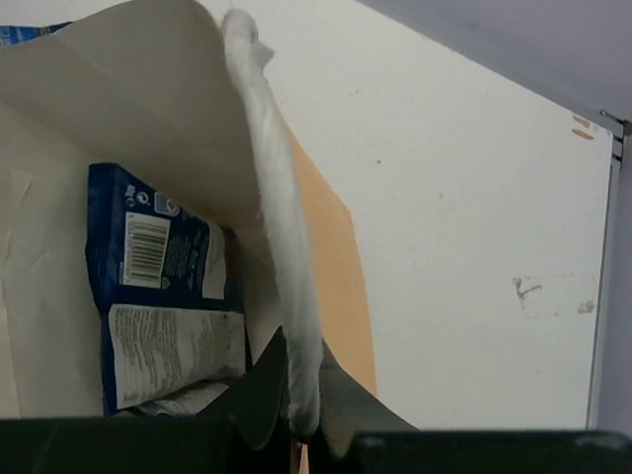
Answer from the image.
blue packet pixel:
(161, 289)
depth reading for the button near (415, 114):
can't see any button
